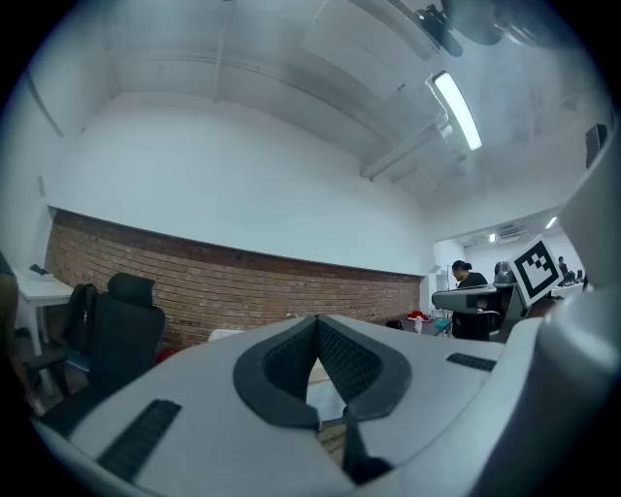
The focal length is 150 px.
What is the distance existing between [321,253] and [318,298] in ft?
1.546

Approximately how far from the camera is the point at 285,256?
1241 mm

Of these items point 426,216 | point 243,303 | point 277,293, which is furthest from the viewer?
point 426,216

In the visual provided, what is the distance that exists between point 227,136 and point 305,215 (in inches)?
44.85

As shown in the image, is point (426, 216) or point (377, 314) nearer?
point (377, 314)

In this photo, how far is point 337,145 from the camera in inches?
74.07

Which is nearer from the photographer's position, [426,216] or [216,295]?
[216,295]

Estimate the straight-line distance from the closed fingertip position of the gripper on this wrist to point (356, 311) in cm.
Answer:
181.7

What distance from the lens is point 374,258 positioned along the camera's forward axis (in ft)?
5.878

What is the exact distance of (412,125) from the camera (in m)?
1.439

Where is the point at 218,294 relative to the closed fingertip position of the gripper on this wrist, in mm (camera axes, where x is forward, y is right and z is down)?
(932, -764, 342)

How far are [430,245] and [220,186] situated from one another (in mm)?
3744

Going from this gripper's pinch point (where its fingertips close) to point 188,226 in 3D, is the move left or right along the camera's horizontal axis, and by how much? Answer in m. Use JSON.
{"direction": "left", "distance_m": 0.928}

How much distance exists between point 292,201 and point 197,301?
1.204 meters

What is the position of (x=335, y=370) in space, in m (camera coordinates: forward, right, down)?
(0.081, 0.016, 0.084)

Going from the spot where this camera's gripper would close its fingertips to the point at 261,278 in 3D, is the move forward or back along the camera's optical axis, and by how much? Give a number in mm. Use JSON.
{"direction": "forward", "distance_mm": 1129}

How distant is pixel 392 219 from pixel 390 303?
132.9 cm

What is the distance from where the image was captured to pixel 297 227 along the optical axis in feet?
4.414

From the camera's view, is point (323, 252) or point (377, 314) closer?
point (323, 252)

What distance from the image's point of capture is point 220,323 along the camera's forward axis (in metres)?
0.997

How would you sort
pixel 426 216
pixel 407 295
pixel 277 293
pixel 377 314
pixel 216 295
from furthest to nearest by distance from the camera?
1. pixel 426 216
2. pixel 407 295
3. pixel 377 314
4. pixel 277 293
5. pixel 216 295

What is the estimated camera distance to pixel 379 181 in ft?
7.389

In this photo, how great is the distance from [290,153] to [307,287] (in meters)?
1.453

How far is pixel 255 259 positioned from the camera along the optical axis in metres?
1.243

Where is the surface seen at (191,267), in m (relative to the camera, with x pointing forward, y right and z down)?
(0.977, -0.964, 0.173)

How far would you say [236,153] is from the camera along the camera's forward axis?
1.166 meters

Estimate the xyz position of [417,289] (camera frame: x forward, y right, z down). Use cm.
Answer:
(255.6, 215.7, 89.7)
